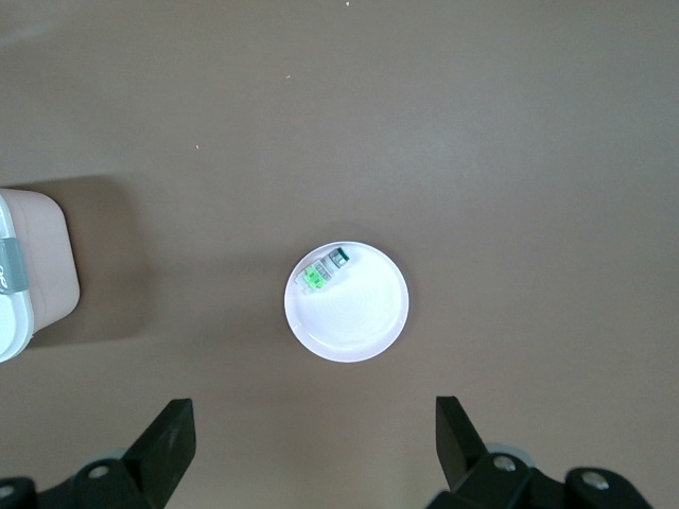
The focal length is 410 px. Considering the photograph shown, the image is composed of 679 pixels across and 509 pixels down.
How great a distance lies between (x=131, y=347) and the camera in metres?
0.651

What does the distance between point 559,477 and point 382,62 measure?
2.275ft

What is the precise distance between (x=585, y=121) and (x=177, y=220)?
607 millimetres

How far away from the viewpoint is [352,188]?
601 mm

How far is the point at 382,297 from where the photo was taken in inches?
24.34

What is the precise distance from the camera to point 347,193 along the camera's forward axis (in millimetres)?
602

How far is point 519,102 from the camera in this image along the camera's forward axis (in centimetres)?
57.3

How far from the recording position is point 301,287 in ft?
2.033

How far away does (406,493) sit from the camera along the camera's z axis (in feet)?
2.181

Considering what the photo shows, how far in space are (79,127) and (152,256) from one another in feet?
0.714

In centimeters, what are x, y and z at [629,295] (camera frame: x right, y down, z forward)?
(42.7, 5.8, 60.3)

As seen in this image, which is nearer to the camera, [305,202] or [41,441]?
[305,202]

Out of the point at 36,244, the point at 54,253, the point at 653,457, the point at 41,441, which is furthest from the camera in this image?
the point at 41,441

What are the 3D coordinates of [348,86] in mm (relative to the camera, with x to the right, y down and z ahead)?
(9, -241, 581)

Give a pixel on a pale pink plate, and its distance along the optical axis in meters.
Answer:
[365,323], 0.625 meters

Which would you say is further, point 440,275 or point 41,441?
point 41,441

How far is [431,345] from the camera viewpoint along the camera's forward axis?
62.8 centimetres

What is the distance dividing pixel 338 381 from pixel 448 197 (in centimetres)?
32.6
